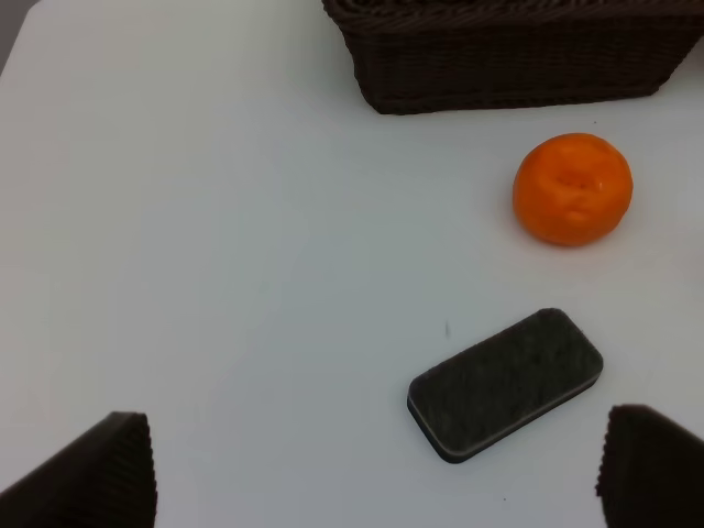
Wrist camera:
[request] How far is the orange from me, looking through this camera? No need to be exact. Reply in plain English.
[reply] Roughly 17 in.
[request] How far is the dark brown basket from me, looking through this camera? No need to be exact. Reply in plain English.
[reply] Roughly 18 in.
[request] How far is the dark eraser near (514,376) from me, looking through this camera? No need to be exact. Reply in plain English.
[reply] Roughly 15 in.
[request] Actual length of the dark eraser near (514,376), please. No need to be exact. Reply in plain English.
[reply] 4 in or so.
[request] To pick up the dark eraser near (514,376), how wide is it across? No need to be exact. Reply in plain English.
[reply] Roughly 2 in.
[request] how wide would u say the orange is
No need to be exact. Reply in plain English.
[reply] The orange: about 3 in.
